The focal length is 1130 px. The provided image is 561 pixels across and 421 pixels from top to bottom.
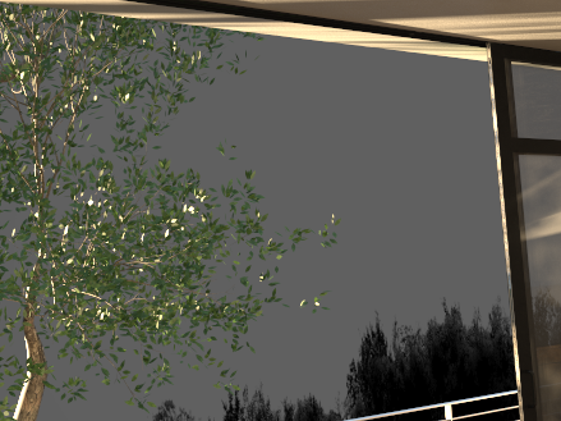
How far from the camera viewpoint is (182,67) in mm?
9217

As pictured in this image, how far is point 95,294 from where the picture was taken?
8.13 m

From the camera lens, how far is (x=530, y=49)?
5.21 m

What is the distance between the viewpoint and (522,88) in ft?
16.9

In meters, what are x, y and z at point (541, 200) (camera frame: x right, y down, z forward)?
(1.20, -0.05, 5.14)

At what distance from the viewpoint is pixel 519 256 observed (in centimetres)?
500

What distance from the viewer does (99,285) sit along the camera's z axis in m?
7.52

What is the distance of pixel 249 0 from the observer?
408 centimetres

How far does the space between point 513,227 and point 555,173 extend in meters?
0.42

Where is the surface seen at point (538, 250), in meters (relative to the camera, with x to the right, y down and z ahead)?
(1.18, 0.18, 5.09)

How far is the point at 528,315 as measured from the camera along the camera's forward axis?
500 centimetres

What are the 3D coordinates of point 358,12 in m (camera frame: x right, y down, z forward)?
(0.30, -0.75, 4.26)

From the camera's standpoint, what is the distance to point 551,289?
5110mm
